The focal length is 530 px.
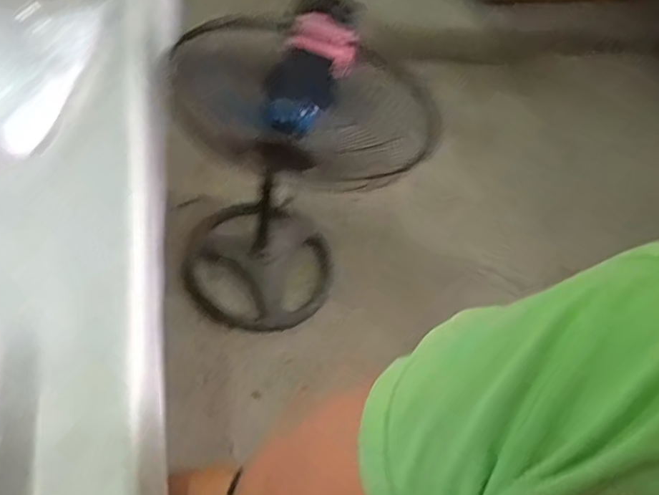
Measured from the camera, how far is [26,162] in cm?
49.3

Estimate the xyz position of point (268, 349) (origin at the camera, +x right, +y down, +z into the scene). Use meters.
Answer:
(-0.162, 0.268, 1.393)

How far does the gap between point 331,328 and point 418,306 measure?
1.047ft

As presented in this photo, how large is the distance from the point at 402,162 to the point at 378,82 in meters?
0.198

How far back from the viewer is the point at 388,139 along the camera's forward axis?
0.905m

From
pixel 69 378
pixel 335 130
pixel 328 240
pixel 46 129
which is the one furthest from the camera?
pixel 328 240

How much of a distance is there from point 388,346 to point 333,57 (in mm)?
942

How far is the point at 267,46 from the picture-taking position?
32.58 inches

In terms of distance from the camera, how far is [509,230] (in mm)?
1747

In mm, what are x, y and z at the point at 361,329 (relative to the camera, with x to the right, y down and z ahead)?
(83, 231, 1536)

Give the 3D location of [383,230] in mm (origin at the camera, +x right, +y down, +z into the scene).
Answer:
(151, -49, 1638)

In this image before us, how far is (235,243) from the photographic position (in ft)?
5.107

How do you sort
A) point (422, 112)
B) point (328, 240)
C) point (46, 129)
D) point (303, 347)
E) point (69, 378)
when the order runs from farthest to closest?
point (328, 240) > point (303, 347) > point (422, 112) > point (46, 129) > point (69, 378)

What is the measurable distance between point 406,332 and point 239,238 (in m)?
0.555

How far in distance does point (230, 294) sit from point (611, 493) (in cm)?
135.2

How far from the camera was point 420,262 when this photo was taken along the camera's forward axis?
1.674m

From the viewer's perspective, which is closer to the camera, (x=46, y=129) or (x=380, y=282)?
(x=46, y=129)

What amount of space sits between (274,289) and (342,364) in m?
0.272

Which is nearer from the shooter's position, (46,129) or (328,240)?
(46,129)

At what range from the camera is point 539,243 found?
5.828ft

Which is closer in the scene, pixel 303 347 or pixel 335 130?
pixel 335 130

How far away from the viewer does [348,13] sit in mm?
891

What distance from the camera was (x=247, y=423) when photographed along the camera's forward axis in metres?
1.322
